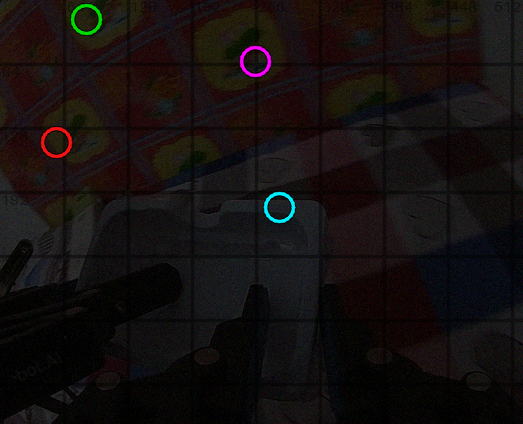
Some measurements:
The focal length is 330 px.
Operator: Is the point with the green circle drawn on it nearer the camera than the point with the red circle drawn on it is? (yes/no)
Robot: Yes
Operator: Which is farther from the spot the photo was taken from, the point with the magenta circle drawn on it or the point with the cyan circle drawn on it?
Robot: The point with the magenta circle drawn on it
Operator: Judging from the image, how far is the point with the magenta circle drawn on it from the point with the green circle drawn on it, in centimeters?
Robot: About 25.4 centimeters
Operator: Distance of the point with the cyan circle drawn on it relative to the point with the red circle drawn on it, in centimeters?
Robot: About 50.9 centimeters
